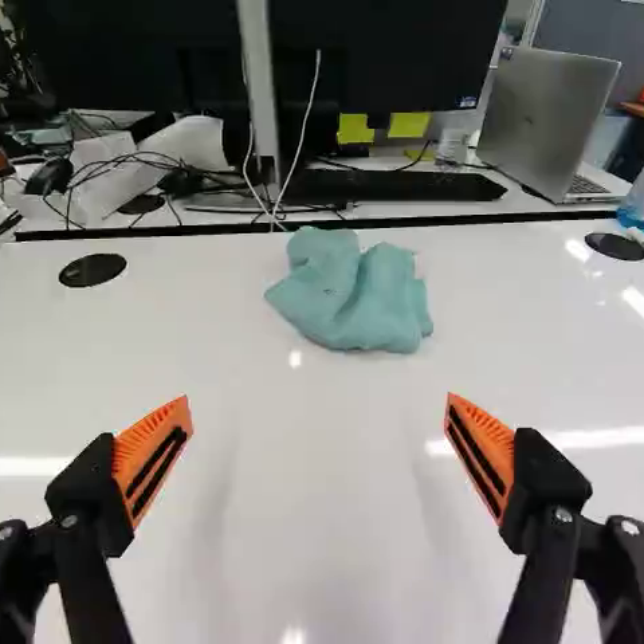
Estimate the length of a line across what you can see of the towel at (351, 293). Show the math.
True size ≈ 18.7 cm
Opposite edges: (287, 273), (431, 318)
Size in the image = √((431 − 287)² + (318 − 273)²) = 151 px
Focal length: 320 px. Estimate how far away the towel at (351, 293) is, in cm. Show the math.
Depth = focal length × true size ÷ size in the image = 320 × 18.7 ÷ 151 = 39.6 cm
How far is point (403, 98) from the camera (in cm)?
56.4
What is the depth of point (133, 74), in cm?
47.0
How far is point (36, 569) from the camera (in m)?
0.10
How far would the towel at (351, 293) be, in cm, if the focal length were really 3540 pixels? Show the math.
Depth = focal length × true size ÷ size in the image = 3540 × 18.7 ÷ 151 = 438.4 cm
